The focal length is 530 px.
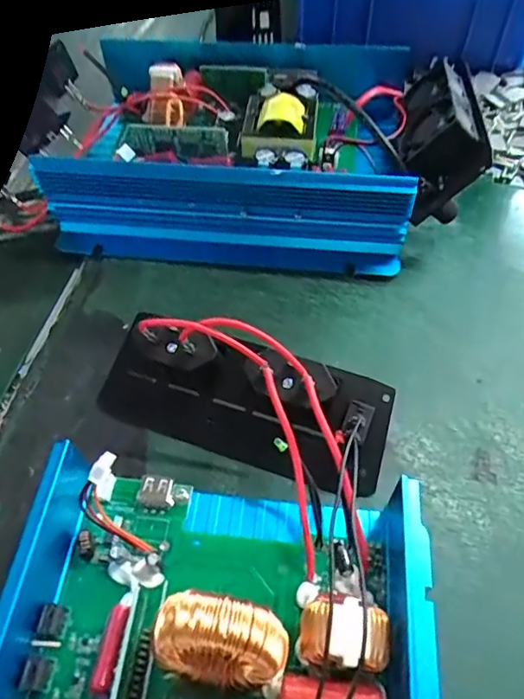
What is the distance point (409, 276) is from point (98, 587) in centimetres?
23.0

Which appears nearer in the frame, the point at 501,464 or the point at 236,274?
the point at 501,464

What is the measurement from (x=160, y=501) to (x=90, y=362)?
97 millimetres

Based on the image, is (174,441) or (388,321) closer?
(174,441)

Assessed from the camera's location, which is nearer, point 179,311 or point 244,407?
point 244,407

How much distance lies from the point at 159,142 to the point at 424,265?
0.573ft

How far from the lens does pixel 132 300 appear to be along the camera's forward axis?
30.4 centimetres

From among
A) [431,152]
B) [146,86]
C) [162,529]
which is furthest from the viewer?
[146,86]

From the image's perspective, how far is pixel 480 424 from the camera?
26.4cm

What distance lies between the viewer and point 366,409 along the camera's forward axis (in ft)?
0.791

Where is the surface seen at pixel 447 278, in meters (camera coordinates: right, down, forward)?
(0.111, -0.042, 0.314)

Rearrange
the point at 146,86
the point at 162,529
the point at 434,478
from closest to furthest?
1. the point at 162,529
2. the point at 434,478
3. the point at 146,86

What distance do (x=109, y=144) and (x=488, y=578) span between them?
0.333 metres

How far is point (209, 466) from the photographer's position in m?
0.251

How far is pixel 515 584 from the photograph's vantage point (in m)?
0.225

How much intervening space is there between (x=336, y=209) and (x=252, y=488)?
6.11 inches

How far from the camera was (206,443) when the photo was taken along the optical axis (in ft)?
0.845

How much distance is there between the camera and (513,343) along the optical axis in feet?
0.942

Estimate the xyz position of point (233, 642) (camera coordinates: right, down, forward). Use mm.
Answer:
(-8, 89, 159)

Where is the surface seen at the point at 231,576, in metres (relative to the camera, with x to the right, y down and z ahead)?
(-0.012, 0.090, 0.209)

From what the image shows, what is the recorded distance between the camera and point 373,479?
9.53 inches

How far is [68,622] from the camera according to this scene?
199mm

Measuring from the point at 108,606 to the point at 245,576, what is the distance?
2.11 inches
